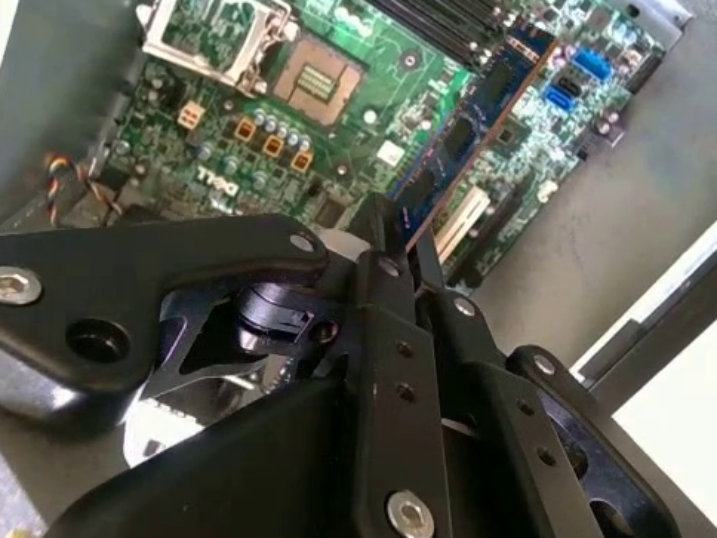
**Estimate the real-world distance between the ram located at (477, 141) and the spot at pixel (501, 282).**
251mm.

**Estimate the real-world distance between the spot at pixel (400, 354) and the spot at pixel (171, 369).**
36mm.

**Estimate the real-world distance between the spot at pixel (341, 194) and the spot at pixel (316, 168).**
23mm.

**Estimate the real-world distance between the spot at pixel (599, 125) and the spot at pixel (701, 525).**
284mm.

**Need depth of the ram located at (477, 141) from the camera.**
135mm.

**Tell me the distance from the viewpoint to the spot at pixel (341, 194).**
363mm.

